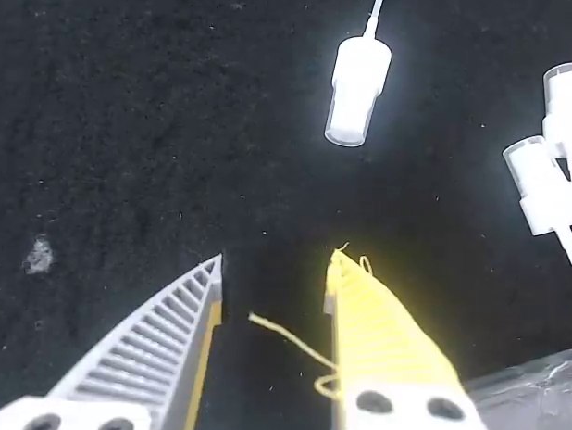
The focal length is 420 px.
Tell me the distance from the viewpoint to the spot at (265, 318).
Approx. 167 mm.
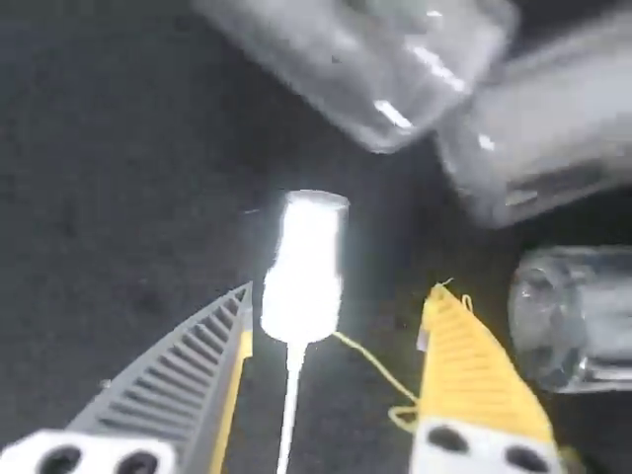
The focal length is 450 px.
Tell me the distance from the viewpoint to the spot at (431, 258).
Approx. 145 mm.
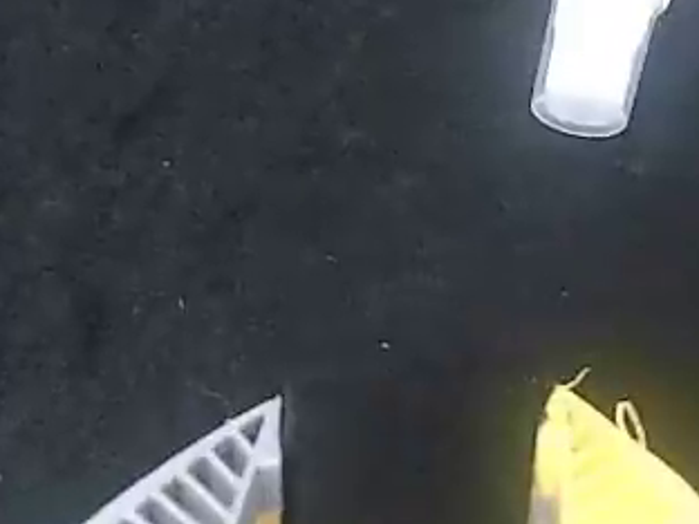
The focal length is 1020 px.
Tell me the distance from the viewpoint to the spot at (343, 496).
Approx. 167 mm.
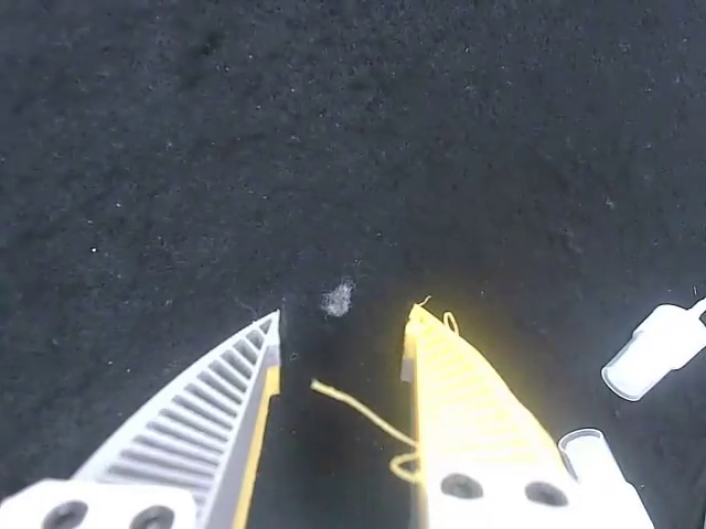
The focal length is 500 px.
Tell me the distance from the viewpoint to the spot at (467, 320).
Approx. 190 mm.
